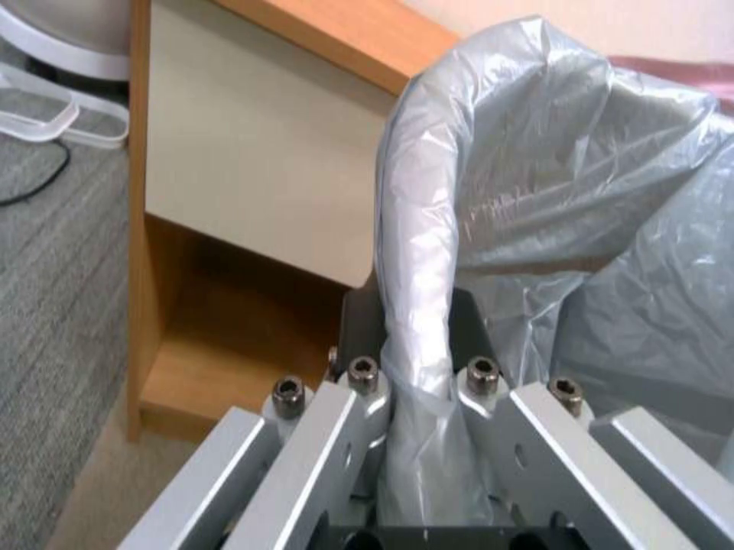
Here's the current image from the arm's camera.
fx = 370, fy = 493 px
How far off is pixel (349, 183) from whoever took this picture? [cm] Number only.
31.6
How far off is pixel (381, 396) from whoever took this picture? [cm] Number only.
8.8
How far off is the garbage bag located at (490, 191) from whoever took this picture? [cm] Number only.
15.1
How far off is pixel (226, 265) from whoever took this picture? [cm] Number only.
62.6
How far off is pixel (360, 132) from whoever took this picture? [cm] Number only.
29.4
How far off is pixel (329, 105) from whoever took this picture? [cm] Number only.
28.3
